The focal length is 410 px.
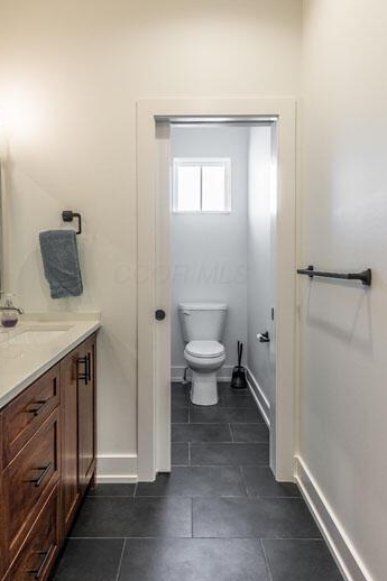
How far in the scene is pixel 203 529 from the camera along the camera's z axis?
191 cm

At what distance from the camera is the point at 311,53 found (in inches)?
78.8

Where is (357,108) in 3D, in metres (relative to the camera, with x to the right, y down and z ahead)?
(0.59, -0.66, 1.48)

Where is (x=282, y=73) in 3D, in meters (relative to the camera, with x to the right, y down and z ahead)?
(0.47, -1.17, 2.18)

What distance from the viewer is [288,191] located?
87.1 inches

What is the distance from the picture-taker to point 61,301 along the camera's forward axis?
224 cm

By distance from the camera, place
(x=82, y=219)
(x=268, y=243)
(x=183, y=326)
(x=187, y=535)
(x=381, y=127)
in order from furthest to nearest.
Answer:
(x=183, y=326) > (x=268, y=243) > (x=82, y=219) > (x=187, y=535) > (x=381, y=127)

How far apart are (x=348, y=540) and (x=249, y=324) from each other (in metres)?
2.26

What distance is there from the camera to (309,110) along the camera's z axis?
6.76ft

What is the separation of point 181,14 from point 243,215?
6.33 feet

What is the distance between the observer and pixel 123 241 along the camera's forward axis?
222 cm

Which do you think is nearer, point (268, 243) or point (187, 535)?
point (187, 535)

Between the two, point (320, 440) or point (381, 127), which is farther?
point (320, 440)

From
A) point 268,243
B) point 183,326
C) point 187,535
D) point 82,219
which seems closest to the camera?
point 187,535

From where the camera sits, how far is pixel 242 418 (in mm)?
3141

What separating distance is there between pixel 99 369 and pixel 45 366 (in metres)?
0.90

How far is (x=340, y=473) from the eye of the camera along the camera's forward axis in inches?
67.5

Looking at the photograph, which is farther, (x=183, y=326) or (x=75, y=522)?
(x=183, y=326)

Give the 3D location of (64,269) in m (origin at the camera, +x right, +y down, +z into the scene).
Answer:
(-0.68, -0.11, 2.15)

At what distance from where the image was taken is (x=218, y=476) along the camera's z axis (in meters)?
2.36

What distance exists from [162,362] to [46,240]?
92 cm

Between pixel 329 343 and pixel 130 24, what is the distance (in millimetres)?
1918

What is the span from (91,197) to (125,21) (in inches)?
37.6
